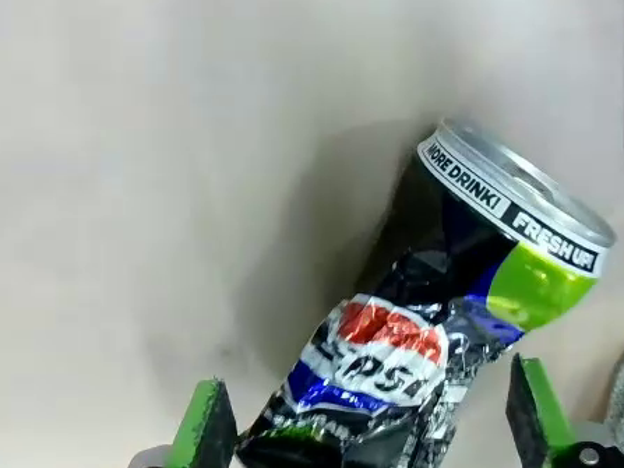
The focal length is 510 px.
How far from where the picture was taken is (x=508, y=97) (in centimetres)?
13.6

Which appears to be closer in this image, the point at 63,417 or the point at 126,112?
the point at 126,112

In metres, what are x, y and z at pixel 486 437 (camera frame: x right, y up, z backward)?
(0.072, -0.082, -0.186)

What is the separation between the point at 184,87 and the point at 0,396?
6.99 inches

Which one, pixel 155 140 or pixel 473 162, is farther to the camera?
pixel 155 140

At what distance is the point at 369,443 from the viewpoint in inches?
5.38

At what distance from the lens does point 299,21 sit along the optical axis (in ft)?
0.436

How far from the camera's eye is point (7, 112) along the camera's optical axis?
14.8 cm

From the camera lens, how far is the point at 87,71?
0.142m

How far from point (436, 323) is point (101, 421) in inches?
6.39

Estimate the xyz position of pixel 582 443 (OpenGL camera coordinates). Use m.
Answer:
(0.059, -0.044, -0.092)

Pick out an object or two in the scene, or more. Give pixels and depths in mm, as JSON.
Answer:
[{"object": "flattened black can", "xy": [391, 366], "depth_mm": 124}]

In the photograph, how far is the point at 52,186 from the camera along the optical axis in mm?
158

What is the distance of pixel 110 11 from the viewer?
134 mm

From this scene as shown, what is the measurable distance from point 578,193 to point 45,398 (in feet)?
0.754

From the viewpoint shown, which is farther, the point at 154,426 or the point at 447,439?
the point at 154,426

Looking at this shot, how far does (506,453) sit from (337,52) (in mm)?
170

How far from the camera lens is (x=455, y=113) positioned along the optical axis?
0.457 feet
